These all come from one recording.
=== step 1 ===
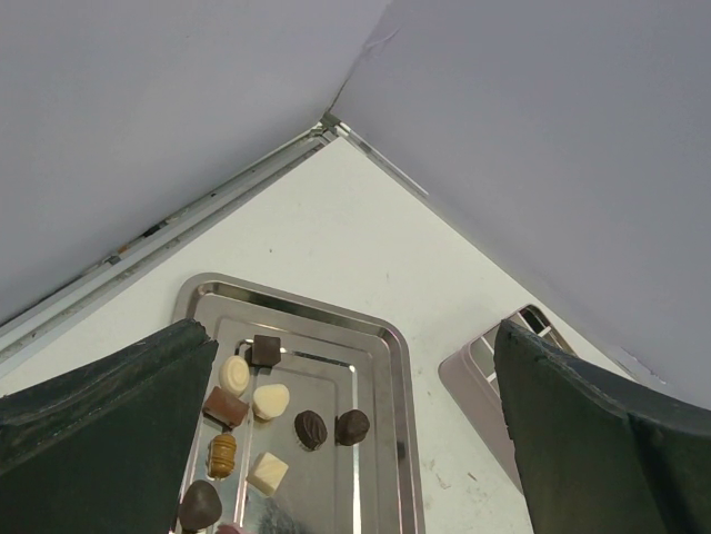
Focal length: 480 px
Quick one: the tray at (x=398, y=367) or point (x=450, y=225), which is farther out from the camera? It would be point (x=450, y=225).
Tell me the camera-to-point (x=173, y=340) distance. The camera is 124 millimetres from point (x=173, y=340).
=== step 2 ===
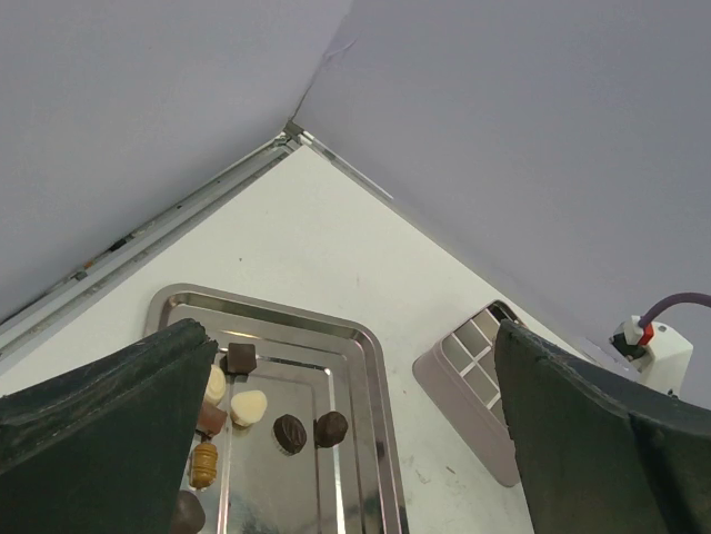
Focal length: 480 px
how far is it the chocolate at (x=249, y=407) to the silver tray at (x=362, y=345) 172 millimetres
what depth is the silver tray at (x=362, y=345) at Maybe 567 millimetres.
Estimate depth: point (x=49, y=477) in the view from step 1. The depth is 76 millimetres.
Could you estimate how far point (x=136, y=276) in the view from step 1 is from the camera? I'd say 465 millimetres.
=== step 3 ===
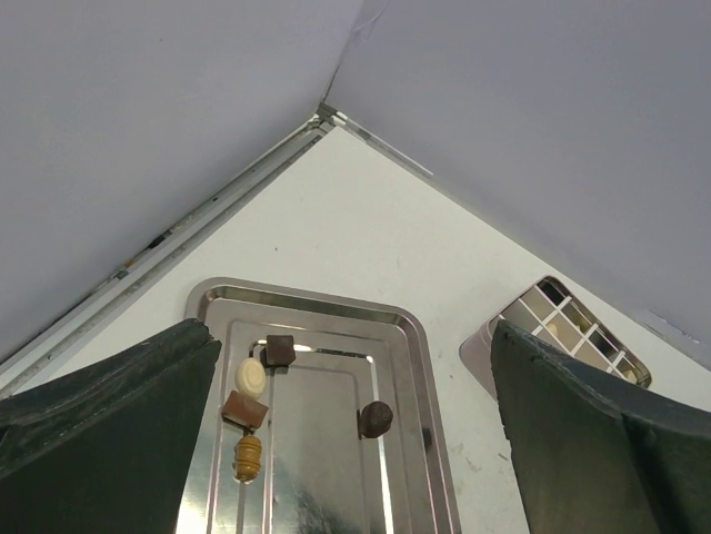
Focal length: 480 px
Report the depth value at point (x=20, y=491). The camera is 68 millimetres from point (x=20, y=491).
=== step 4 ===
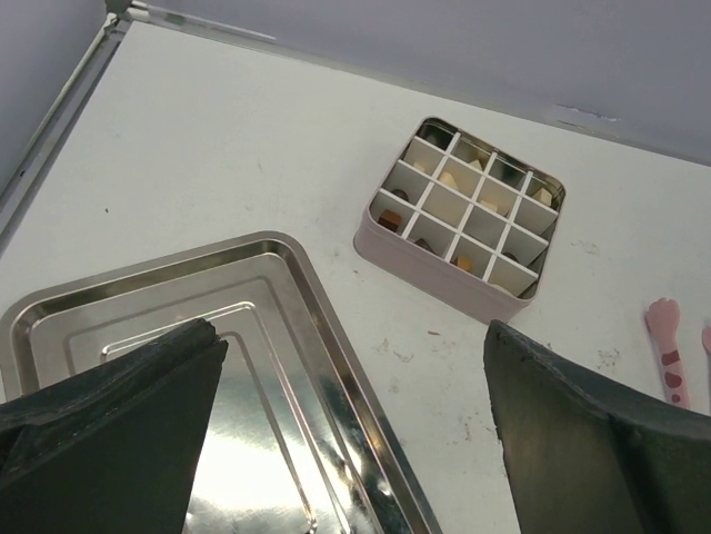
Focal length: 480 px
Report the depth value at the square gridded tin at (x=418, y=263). The square gridded tin at (x=418, y=263) sits about 463 millimetres away.
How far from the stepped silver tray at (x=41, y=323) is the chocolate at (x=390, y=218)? About 316 millimetres.
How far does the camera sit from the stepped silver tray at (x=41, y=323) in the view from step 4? The depth is 392 millimetres.
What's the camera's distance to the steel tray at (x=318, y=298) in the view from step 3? That's 521 millimetres.
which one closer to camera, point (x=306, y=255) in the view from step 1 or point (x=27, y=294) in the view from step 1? point (x=27, y=294) in the view from step 1
